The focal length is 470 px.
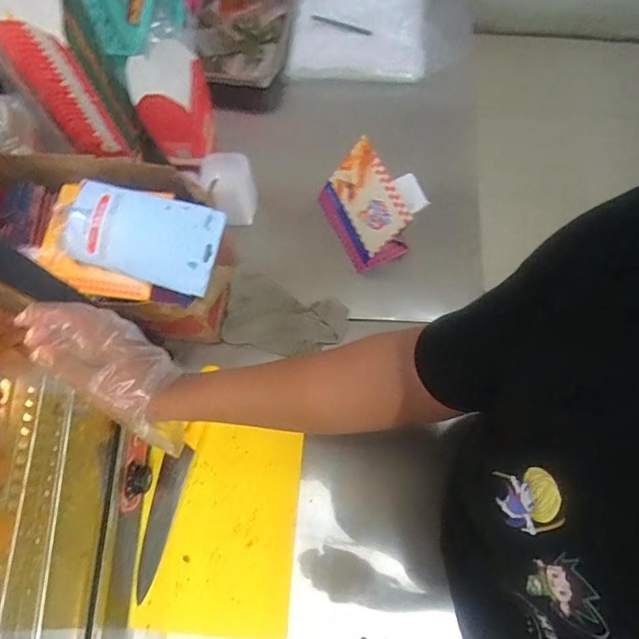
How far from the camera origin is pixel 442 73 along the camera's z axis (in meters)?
0.988

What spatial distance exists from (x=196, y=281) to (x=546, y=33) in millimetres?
2518

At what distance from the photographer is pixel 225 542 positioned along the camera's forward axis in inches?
28.73

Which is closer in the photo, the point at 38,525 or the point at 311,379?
the point at 311,379

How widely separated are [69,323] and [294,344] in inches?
16.42

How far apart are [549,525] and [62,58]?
2.576ft

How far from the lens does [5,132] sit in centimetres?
71.1

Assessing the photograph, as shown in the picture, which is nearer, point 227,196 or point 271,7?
point 227,196

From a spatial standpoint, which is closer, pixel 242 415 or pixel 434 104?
pixel 242 415

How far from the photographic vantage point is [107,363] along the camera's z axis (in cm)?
41.4

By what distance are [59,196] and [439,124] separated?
0.860 metres

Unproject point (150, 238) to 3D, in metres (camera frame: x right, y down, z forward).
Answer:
(-0.220, -0.106, 0.607)

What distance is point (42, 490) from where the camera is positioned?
2.081 feet

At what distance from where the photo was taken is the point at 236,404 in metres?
0.465

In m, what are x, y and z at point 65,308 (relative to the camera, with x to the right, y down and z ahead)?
(-0.242, -0.011, 0.445)

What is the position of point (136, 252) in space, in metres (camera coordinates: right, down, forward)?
(-0.238, -0.088, 0.608)

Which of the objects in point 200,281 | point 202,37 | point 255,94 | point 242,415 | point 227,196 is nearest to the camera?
point 242,415

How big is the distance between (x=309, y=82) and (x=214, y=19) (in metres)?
0.273

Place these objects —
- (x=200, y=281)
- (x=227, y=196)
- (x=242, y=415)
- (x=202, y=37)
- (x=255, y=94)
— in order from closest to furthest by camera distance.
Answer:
(x=242, y=415)
(x=200, y=281)
(x=227, y=196)
(x=202, y=37)
(x=255, y=94)

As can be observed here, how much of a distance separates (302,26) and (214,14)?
0.661 feet

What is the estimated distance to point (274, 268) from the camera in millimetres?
880

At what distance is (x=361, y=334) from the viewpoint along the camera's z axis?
0.826 m

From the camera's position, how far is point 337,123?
1.106 metres
